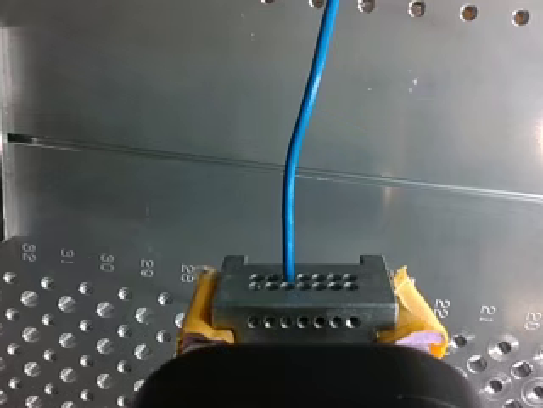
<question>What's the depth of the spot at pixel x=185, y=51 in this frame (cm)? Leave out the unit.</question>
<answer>22.2</answer>
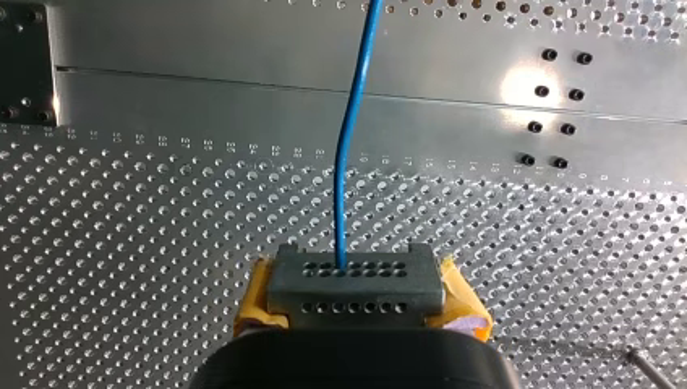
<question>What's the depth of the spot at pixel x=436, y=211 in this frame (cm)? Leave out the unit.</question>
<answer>45.5</answer>
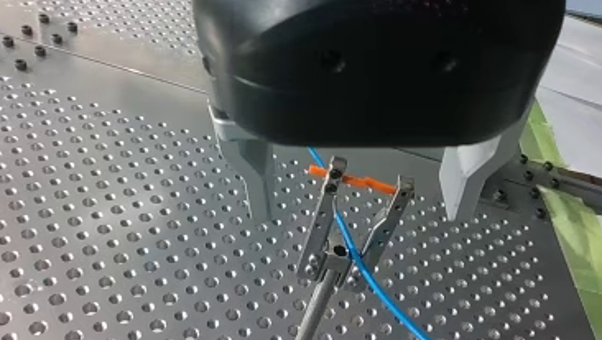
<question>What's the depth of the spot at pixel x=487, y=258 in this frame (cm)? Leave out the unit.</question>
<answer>40.7</answer>
